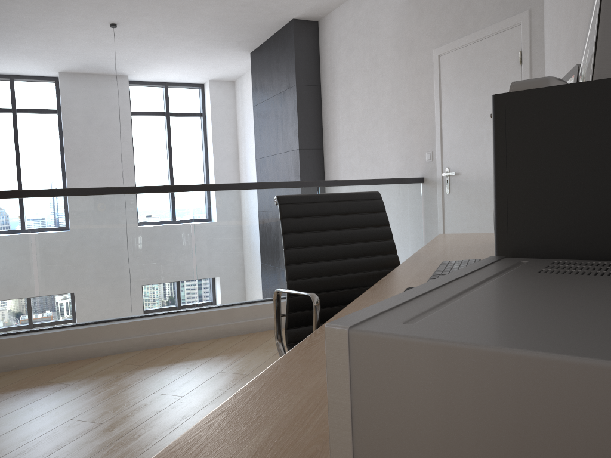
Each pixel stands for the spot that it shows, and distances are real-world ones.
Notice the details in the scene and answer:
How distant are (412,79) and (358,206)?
2.90 m

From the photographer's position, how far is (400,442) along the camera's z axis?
242 mm

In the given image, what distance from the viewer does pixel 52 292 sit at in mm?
3401

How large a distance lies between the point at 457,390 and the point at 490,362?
0.02 metres

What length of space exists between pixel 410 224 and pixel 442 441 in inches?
174

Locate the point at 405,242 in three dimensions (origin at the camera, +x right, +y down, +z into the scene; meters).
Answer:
(0.86, 0.12, 4.54)

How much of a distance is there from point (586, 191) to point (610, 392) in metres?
0.32

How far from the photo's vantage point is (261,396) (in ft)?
2.08

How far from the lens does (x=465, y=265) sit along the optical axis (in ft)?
5.08

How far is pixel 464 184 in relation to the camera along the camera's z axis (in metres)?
4.11

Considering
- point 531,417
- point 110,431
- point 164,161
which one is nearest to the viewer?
point 531,417

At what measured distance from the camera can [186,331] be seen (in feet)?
12.0

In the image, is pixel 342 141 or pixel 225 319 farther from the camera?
pixel 342 141

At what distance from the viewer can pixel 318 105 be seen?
20.3ft

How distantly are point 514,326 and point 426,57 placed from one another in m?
4.53

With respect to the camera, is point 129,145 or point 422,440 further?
point 129,145

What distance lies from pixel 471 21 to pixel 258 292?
2569 millimetres

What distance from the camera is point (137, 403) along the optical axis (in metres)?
2.61

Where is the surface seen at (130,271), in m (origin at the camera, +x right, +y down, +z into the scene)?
(-1.19, 0.29, 3.60)

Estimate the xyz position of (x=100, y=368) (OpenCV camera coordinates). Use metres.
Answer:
(-1.24, 0.84, 3.20)

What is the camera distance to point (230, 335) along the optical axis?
380 centimetres

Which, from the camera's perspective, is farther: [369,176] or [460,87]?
[369,176]

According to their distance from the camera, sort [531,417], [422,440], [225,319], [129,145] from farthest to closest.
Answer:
1. [129,145]
2. [225,319]
3. [422,440]
4. [531,417]
